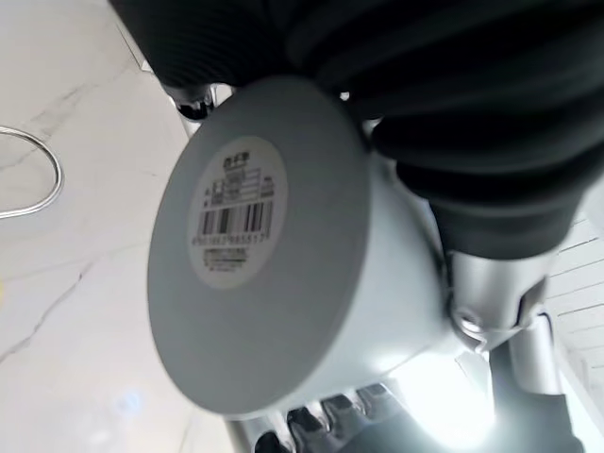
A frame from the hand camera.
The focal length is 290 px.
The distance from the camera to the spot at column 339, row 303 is 2.5 in.
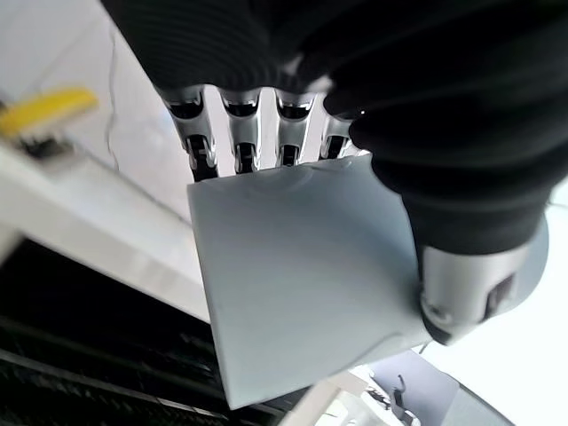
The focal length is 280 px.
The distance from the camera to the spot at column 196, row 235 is 3.6 in.
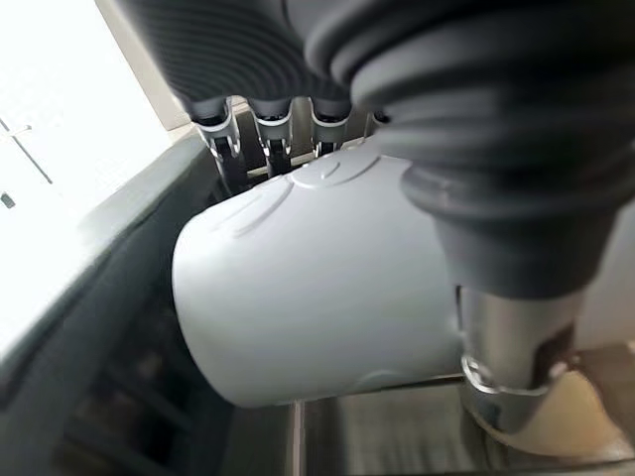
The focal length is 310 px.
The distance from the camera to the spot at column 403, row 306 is 3.0 in.
